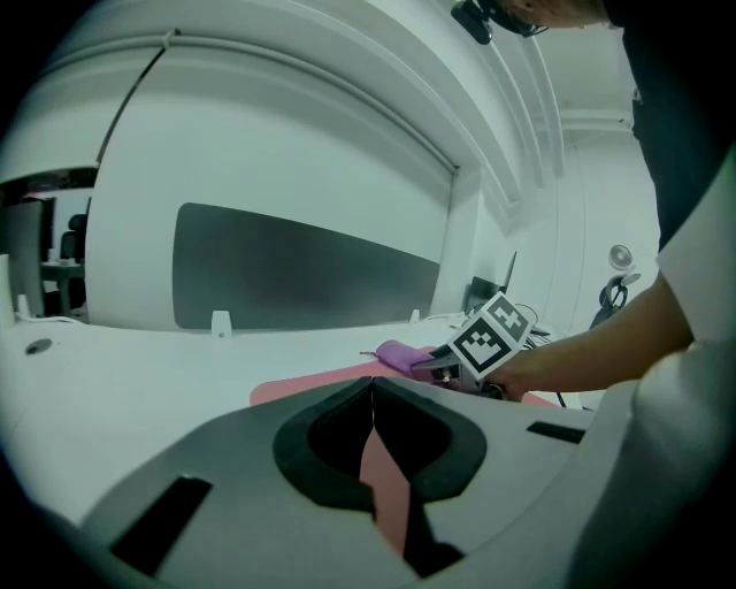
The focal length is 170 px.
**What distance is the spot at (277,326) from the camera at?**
0.358 m

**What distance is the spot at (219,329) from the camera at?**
0.274 m

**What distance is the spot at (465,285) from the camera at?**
1.021 m

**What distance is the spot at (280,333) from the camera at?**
0.372 m

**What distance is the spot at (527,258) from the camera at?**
1.447 m

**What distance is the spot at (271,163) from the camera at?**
0.468 m

